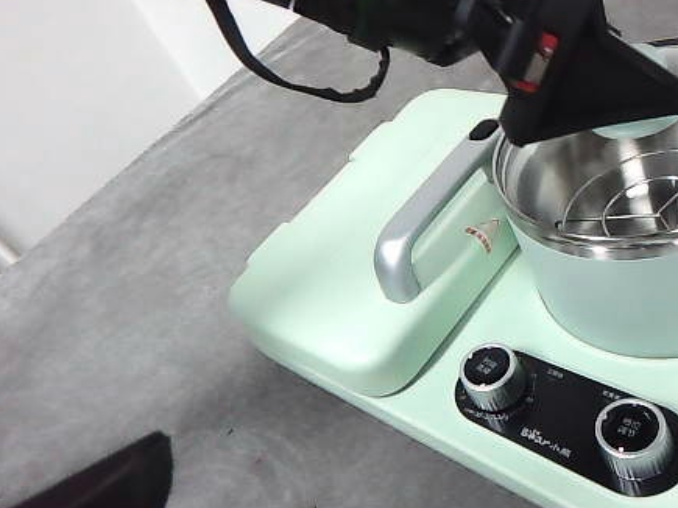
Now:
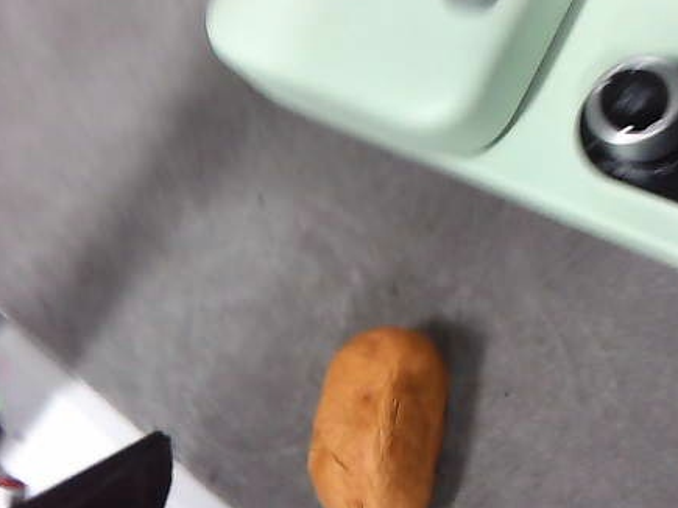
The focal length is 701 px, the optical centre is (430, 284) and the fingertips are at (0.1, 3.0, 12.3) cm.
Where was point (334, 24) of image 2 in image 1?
[312, 301]
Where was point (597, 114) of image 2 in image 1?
[464, 374]
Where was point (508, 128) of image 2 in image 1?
[411, 383]
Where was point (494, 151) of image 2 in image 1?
[398, 397]
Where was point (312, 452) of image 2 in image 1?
out of view
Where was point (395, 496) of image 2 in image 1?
out of view
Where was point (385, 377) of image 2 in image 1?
out of view
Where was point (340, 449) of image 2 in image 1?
out of view
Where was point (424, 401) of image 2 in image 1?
out of view
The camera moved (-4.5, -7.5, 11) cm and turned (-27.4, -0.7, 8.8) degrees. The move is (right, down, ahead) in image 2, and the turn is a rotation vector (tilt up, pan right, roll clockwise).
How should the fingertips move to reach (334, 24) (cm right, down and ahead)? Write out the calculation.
In image 1: (312, 301)
Lens distortion: small
With the camera's turn undone = (312, 301) rotated by (27.4, 0.7, -8.8) degrees = (285, -36)
Parallax in y = -36 − 24 = -60 px
Pixels from centre = -36 − 284 = -320 px
Depth = (focal length × move down − pixels from centre × move ahead) / parallax = (701 × (-7.5) − (-320) × 11) / (-60) = (-5257.5 − (-3520)) / (-60) = -1737.5 / (-60) = 29.0 cm
Right of the camera = (x − centre x) × depth / focal length = (334 − 430) × 29.0 / 701 = -4.0 cm
Down from the camera = (y − centre y) × depth / focal length = (24 − 284) × 29.0 / 701 = -10.8 cm
From the fingertips = (right, down, depth) − fingertips = (-4.0, -10.8, 29.0) − (0.1, 3.0, 12.3) = (-4.1, -13.8, 16.7) cm
If I closed now, would that point be between the fingertips? no
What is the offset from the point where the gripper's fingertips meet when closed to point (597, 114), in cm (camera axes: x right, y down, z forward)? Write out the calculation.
In image 1: (464, 374)
Lens distortion: small
With the camera's turn undone = (464, 374) rotated by (27.4, 0.7, -8.8) degrees = (462, 21)
Parallax in x = 462 − 597 = -135 px
Pixels from centre = 462 − 430 = 32 px
Depth = (focal length × move right − pixels from centre × move ahead) / parallax = (701 × (-4.5) − 32 × 11) / (-135) = (-3154.5 − 352) / (-135) = -3506.5 / (-135) = 26.0 cm
Right of the camera = (x − centre x) × depth / focal length = (597 − 430) × 26.0 / 701 = 6.2 cm
Down from the camera = (y − centre y) × depth / focal length = (114 − 284) × 26.0 / 701 = -6.3 cm
From the fingertips = (right, down, depth) − fingertips = (6.2, -6.3, 26.0) − (0.1, 3.0, 12.3) = (6.1, -9.3, 13.7) cm
If I closed now, would that point be between the fingertips? no
